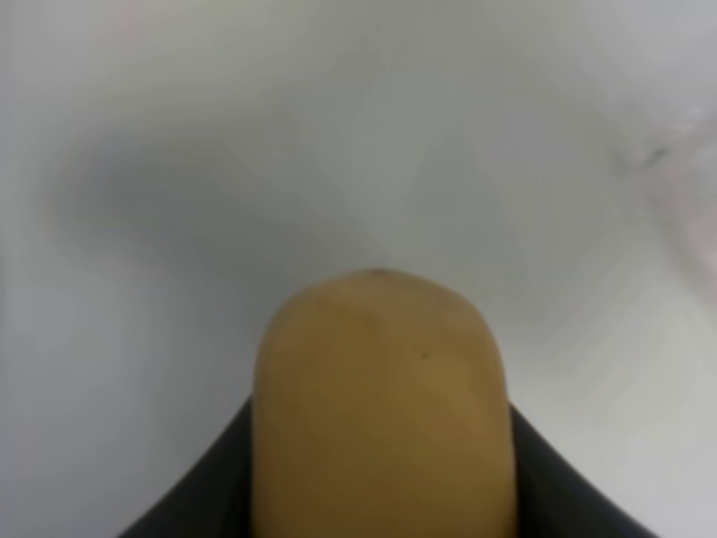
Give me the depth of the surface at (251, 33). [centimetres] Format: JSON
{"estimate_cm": 14.5}

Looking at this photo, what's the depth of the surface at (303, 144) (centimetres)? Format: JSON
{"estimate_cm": 14.7}

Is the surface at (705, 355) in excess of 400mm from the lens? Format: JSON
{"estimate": false}

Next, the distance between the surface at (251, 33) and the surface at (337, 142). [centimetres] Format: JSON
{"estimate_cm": 2.9}

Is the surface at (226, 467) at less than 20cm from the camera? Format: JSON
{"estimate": true}

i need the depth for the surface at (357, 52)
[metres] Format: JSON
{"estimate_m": 0.146}

